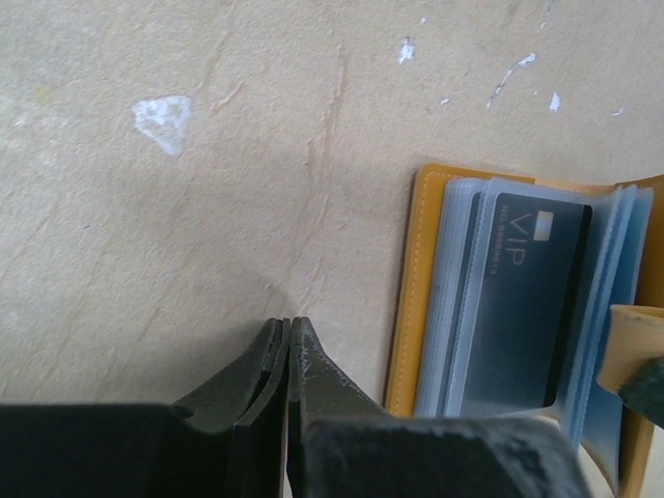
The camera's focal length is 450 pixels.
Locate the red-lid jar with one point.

No red-lid jar visible

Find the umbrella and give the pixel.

Not visible

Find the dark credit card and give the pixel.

(522,302)

